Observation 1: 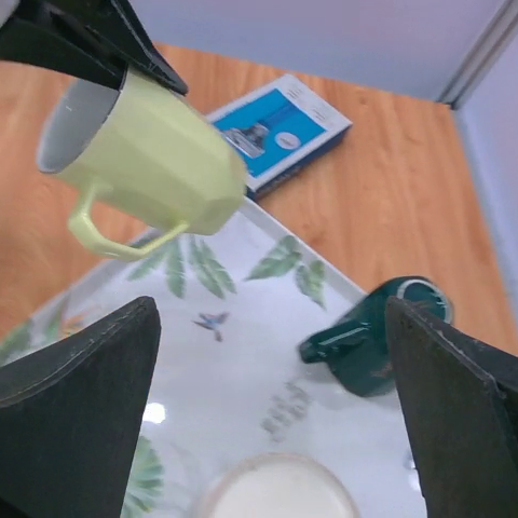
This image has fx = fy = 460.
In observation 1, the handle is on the left.
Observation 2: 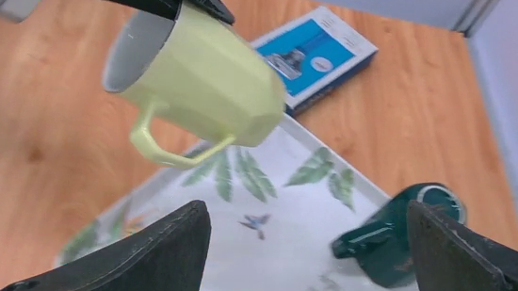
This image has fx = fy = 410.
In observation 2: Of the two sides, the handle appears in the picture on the left.
